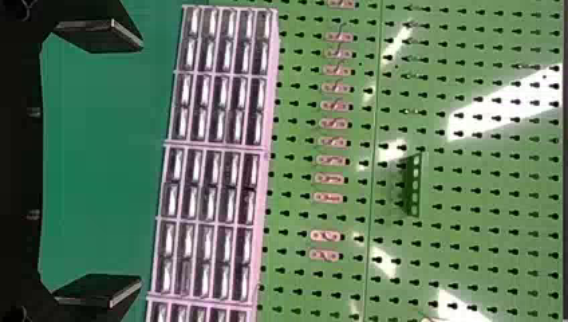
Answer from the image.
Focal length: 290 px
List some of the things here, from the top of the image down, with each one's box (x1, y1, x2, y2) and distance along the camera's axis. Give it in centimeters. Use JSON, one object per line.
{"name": "pink plastic clip", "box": [326, 32, 355, 43], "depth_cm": 80.9}
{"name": "pink plastic clip", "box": [326, 48, 354, 59], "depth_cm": 80.4}
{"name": "pink plastic clip", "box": [323, 64, 352, 76], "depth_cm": 80.0}
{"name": "pink plastic clip", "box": [322, 82, 352, 94], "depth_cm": 79.4}
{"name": "pink plastic clip", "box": [320, 99, 351, 111], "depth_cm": 79.0}
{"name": "pink plastic clip", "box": [319, 118, 350, 130], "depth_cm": 78.5}
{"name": "pink plastic clip", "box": [319, 137, 348, 149], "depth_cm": 78.1}
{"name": "silver metal fuse", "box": [190, 150, 202, 184], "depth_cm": 63.4}
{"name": "silver metal fuse", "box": [228, 153, 240, 186], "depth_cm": 62.6}
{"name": "pink plastic clip", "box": [316, 156, 348, 166], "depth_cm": 77.8}
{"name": "pink plastic clip", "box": [315, 173, 344, 185], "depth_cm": 77.2}
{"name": "silver metal fuse", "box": [188, 186, 198, 219], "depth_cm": 62.4}
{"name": "silver metal fuse", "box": [225, 189, 236, 223], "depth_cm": 61.8}
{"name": "pink plastic clip", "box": [313, 192, 343, 204], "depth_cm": 76.8}
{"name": "silver metal fuse", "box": [204, 227, 213, 262], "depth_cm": 61.5}
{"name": "silver metal fuse", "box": [242, 229, 252, 264], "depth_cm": 61.0}
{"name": "pink plastic clip", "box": [311, 231, 342, 241], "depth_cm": 75.8}
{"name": "pink plastic clip", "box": [309, 250, 340, 262], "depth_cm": 75.2}
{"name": "silver metal fuse", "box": [200, 263, 210, 298], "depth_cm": 60.9}

